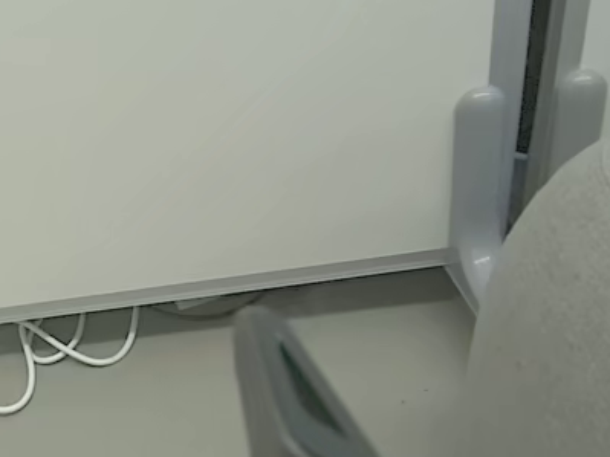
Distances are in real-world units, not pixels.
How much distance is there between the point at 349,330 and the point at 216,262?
0.538ft

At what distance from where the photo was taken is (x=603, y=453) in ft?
1.07

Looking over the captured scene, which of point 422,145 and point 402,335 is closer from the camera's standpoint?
point 422,145

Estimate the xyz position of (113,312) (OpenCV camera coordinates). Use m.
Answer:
(-0.219, 0.097, 0.850)

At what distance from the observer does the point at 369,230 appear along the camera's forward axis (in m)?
0.77

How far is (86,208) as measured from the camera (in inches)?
27.51

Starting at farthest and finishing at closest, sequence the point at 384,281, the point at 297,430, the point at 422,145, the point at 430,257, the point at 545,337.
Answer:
the point at 384,281
the point at 430,257
the point at 422,145
the point at 545,337
the point at 297,430

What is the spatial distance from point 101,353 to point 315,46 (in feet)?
1.27

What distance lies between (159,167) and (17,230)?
15.6 cm

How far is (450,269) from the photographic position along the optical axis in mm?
806

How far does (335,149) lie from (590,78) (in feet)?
0.70

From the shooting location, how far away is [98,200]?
69.8cm

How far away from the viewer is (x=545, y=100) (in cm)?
73.1

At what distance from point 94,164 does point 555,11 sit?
1.318ft

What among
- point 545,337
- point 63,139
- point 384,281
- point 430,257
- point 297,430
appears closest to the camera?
point 297,430

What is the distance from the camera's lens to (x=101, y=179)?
686mm

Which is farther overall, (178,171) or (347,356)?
(347,356)

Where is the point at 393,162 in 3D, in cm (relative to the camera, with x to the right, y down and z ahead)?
(7.5, -5.8, 73.3)

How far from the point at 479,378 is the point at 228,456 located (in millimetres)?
280

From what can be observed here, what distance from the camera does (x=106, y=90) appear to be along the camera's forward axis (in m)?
0.64

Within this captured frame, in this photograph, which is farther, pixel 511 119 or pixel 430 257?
pixel 430 257

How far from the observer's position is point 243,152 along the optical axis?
699mm

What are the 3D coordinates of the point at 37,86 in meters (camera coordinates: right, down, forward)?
(-0.229, -0.126, 0.627)
